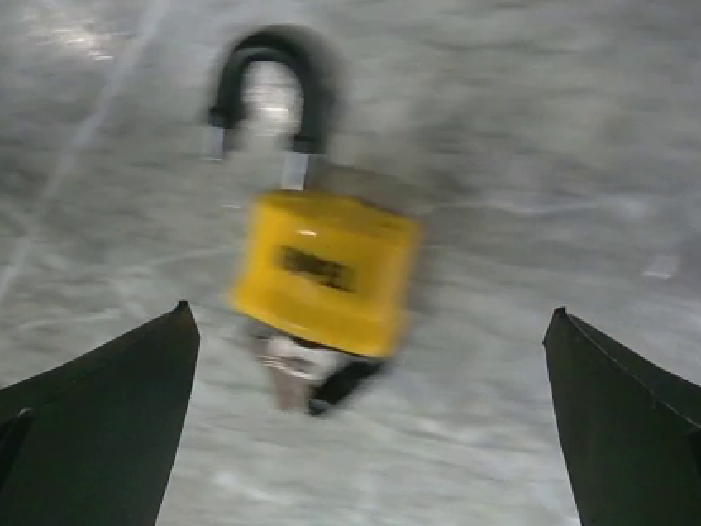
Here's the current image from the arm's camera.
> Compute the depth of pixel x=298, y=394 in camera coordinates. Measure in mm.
The depth is 219 millimetres.
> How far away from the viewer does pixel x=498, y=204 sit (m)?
Around 0.183 metres.
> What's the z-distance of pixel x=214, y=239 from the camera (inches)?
The depth is 8.4 inches.
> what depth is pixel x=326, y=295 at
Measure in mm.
178 millimetres.
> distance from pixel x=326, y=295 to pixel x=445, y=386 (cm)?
Close to 6.4 centimetres.
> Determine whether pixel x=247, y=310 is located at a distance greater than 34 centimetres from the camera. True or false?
false
